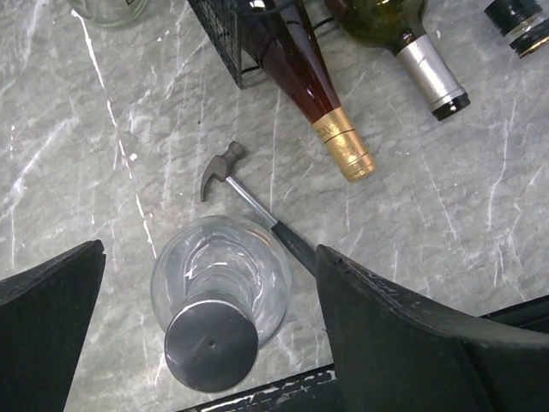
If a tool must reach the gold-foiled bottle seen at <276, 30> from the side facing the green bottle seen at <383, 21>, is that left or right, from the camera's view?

right

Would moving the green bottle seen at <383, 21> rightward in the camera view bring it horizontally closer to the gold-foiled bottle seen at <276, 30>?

no

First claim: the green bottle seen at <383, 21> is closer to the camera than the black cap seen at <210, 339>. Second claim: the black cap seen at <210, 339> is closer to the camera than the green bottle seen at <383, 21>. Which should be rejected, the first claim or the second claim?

the first claim

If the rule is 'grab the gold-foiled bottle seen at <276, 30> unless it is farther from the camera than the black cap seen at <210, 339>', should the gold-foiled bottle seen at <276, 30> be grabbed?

no

